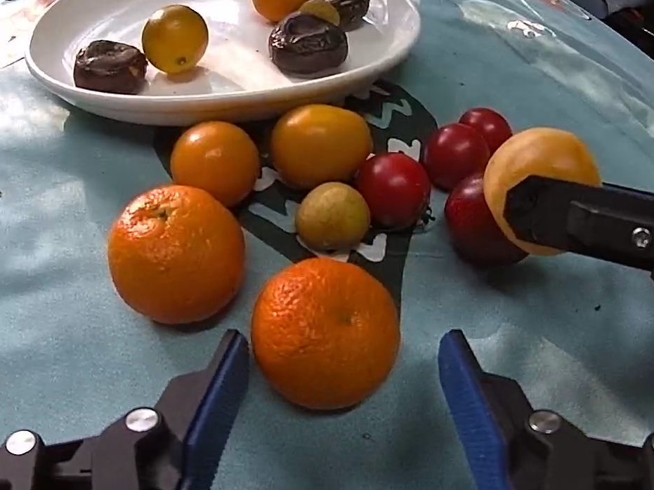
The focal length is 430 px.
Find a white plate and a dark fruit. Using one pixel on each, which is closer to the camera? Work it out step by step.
White plate: at (79, 20), depth ≈ 23.9 cm
Dark fruit: at (480, 242), depth ≈ 15.7 cm
Comparison: 15.7 < 23.9
Closer to the camera: dark fruit
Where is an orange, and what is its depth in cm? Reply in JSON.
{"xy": [175, 246], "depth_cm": 11.9}
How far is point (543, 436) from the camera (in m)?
0.07
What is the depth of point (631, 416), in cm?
13.0
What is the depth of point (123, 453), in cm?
6.2
